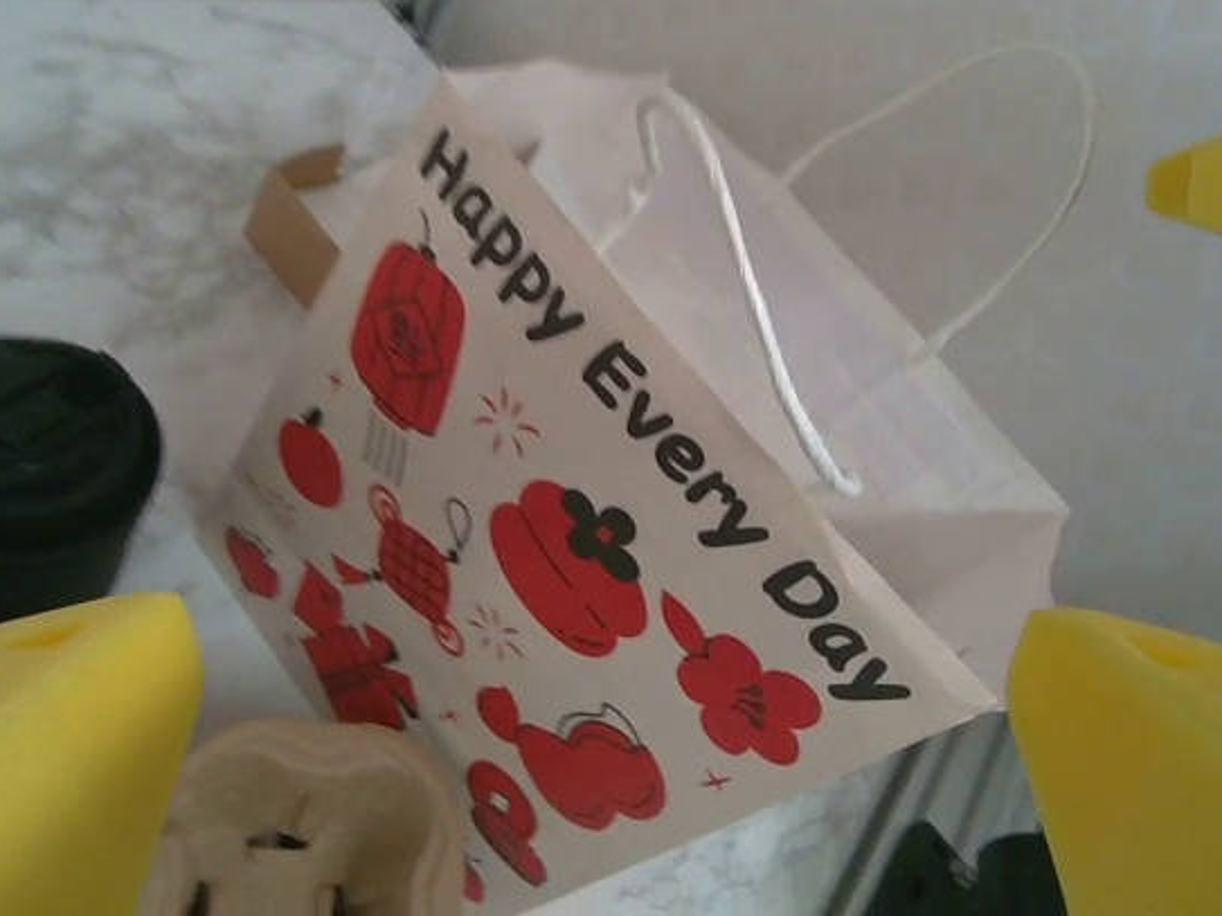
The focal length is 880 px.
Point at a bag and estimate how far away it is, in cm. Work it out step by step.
Pixel: (514, 523)
Edges: (356, 226), (833, 777)
Span in the image = √((833 - 356)² + (777 - 226)²) = 729 px
Actual span ≈ 20.7 cm
Distance = focal length · actual span / span in the image = 880 · 20.7 / 729 = 25.0 cm
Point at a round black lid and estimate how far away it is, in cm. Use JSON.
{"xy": [19, 442], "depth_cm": 28.2}
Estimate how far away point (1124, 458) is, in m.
0.597
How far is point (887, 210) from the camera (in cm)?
64.0
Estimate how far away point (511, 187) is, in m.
0.230
